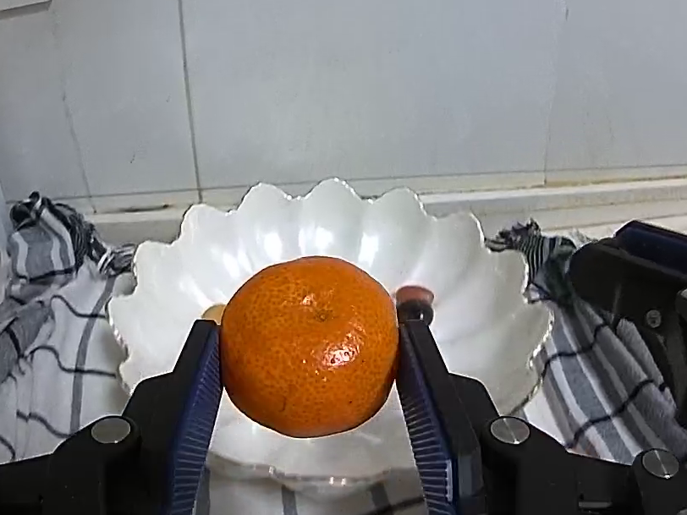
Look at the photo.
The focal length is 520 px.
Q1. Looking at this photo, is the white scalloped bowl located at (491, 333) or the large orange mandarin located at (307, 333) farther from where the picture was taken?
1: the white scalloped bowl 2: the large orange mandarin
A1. 1

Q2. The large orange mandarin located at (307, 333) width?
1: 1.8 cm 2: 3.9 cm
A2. 2

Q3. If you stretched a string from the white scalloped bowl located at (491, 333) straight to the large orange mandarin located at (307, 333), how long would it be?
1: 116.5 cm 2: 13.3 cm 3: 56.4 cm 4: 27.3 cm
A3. 4

